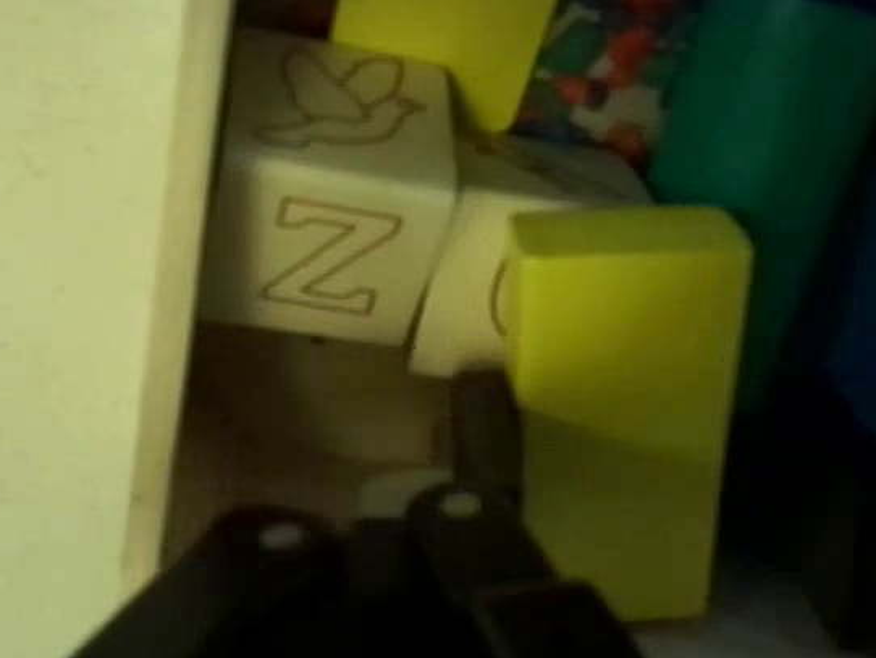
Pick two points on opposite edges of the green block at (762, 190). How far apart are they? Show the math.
True span: about 2.7 cm
Endpoints: (655, 146), (832, 220)
Apparent span = sqrt((832 - 655)^2 + (220 - 146)^2) = 192 px
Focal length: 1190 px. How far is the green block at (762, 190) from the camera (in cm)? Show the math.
Depth = focal length * true span / apparent span = 1190 * 2.7 / 192 = 16.7 cm
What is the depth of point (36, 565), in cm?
20.9
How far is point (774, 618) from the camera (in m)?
0.18
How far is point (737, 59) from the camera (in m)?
0.16
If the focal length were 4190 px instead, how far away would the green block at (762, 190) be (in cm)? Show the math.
Depth = focal length * true span / apparent span = 4190 * 2.7 / 192 = 58.9 cm
